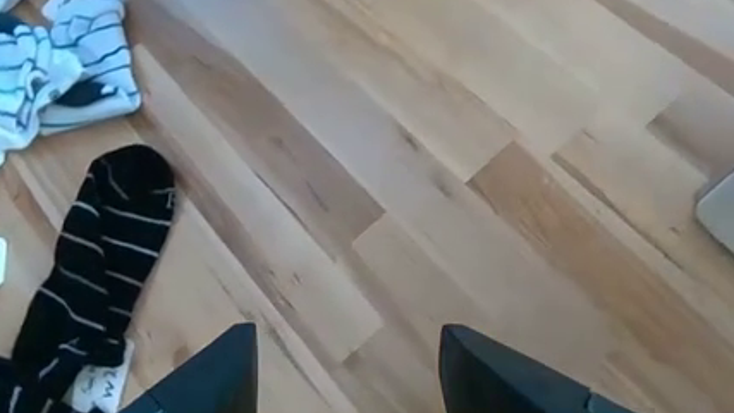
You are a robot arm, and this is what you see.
Align with the fabric at (12, 71): left or right? left
How much more forward travel do the fingers need to be level with the fabric at (12, 71), in mm? Number only. 339
